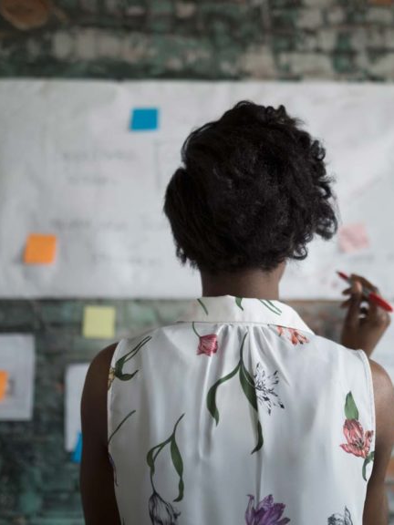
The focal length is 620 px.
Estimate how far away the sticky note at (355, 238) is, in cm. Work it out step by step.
Opposite edges: (337, 238), (368, 238)
True span ≈ 9.7 cm
Span in pixels = 368 − 337 = 31 px
Distance = focal length × true span ÷ span in pixels = 620 × 9.7 ÷ 31 = 194.0 cm
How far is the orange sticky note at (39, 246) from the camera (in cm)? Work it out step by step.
Opposite edges: (23, 249), (56, 249)
True span ≈ 9.9 cm
Span in pixels = 56 − 23 = 33 px
Distance = focal length × true span ÷ span in pixels = 620 × 9.9 ÷ 33 = 186.0 cm
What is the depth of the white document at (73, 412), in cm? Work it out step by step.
Opposite edges: (78, 363), (68, 452)
True span ≈ 27.0 cm
Span in pixels = √((78 − 68)² + (452 − 363)²) = 90 px
Distance = focal length × true span ÷ span in pixels = 620 × 27.0 ÷ 90 = 186.0 cm
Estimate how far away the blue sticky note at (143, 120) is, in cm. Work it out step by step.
Opposite edges: (130, 119), (158, 119)
True span ≈ 8.9 cm
Span in pixels = 158 − 130 = 28 px
Distance = focal length × true span ÷ span in pixels = 620 × 8.9 ÷ 28 = 197.1 cm
